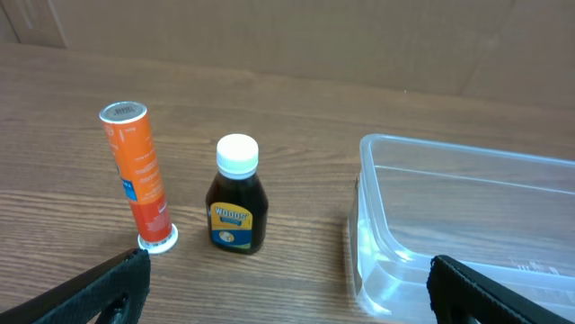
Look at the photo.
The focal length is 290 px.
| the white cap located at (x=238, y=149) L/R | Left. |
